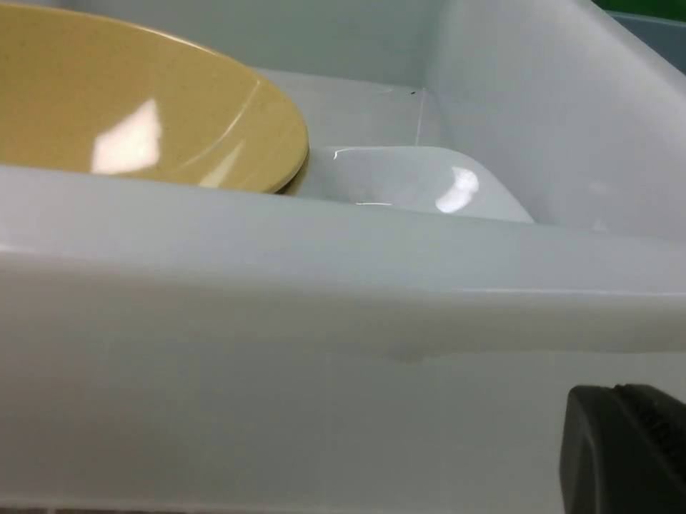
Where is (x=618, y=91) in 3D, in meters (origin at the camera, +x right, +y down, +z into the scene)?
(0.118, -0.071, 0.273)

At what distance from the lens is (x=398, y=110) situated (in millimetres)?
566

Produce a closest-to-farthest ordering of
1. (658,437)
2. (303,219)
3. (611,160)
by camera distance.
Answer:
(658,437) → (303,219) → (611,160)

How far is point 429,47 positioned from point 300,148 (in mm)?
335

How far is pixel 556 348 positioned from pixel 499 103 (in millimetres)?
305

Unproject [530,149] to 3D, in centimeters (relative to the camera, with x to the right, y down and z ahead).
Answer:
(10.5, -6.0, 35.7)

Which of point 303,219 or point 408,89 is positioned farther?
point 408,89

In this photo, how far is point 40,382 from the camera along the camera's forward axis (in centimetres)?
14.7

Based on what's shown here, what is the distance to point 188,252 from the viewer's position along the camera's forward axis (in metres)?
0.12

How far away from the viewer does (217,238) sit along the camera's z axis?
0.12 meters

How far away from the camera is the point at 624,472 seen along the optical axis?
3.32 inches

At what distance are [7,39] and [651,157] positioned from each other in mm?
321

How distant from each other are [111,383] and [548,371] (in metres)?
0.10

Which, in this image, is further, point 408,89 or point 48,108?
point 408,89

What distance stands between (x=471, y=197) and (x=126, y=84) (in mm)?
201

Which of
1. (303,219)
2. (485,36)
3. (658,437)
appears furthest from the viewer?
(485,36)

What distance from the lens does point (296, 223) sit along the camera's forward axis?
12.7 centimetres

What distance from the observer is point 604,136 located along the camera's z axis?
280mm

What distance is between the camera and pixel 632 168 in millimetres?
256

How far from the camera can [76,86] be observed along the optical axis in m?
0.36

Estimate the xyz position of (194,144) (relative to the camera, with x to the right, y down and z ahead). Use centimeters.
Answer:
(-8.0, -6.1, 35.5)

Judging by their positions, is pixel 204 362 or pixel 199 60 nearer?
pixel 204 362
